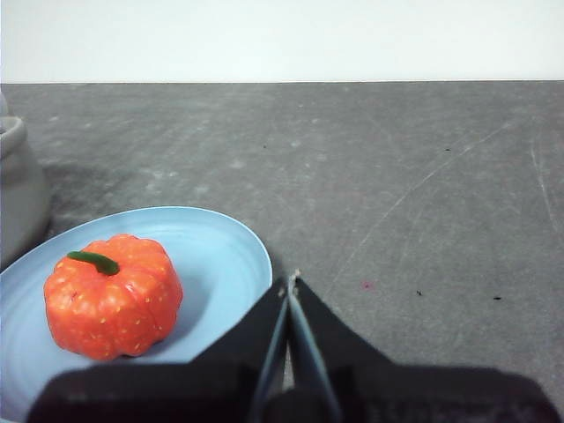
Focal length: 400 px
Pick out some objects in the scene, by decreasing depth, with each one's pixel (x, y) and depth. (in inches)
light blue plate: [223, 268]; 12.3 in
gray ceramic pot: [25, 204]; 12.1 in
orange toy pumpkin: [122, 294]; 8.8 in

